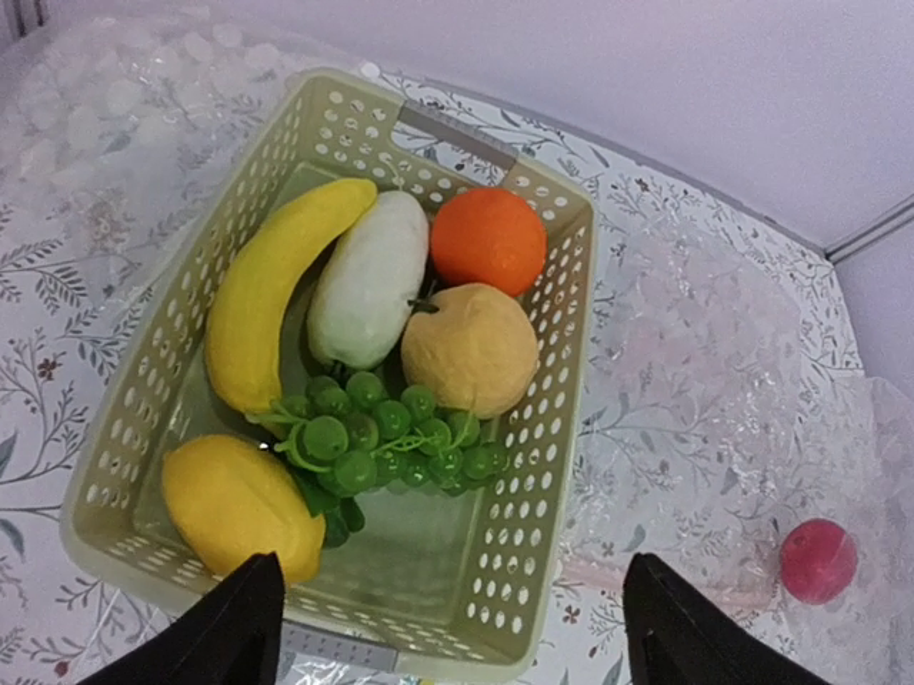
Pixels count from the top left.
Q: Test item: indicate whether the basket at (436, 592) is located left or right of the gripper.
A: left
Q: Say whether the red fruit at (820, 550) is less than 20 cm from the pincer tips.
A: no
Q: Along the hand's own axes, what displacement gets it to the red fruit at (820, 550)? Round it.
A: right 0.32 m, down 0.22 m and forward 0.14 m
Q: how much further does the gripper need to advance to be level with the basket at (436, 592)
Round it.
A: 0.11 m
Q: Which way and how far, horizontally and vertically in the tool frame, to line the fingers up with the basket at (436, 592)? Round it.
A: left 0.01 m and down 0.16 m
